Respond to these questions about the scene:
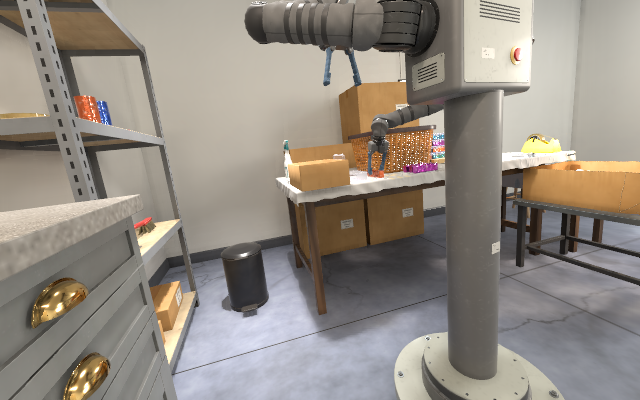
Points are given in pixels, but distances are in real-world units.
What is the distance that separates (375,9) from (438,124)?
272.3 centimetres

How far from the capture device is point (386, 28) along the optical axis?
622mm

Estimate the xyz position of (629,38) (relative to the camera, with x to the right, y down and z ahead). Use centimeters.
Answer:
(349.5, -182.4, 294.6)

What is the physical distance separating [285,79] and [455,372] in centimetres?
247.6

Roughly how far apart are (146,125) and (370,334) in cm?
235.7

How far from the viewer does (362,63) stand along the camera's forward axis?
265.3 centimetres

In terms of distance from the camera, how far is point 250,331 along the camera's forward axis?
1428 mm

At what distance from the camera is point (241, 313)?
160.3 centimetres

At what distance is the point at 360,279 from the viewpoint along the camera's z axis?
185.3 centimetres

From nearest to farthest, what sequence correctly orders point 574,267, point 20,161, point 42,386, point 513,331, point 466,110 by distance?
point 42,386 < point 466,110 < point 20,161 < point 513,331 < point 574,267

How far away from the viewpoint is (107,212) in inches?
19.33

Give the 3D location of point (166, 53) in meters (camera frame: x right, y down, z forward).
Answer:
(-1.286, -1.227, 2.186)

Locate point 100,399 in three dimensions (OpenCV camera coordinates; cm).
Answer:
(-36.8, 33.4, 43.7)

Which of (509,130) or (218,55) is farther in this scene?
(509,130)

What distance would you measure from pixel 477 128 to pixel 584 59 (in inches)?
168.79

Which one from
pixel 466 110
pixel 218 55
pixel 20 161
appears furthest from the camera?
pixel 218 55

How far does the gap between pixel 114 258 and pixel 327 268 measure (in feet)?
5.427

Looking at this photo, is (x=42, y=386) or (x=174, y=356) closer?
(x=42, y=386)

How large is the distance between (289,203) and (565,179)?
172.7cm

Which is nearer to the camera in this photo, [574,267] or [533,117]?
[574,267]

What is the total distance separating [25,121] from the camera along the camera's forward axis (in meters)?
0.688

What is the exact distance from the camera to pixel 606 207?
1.325 metres

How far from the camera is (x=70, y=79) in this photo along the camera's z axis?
139.9 cm
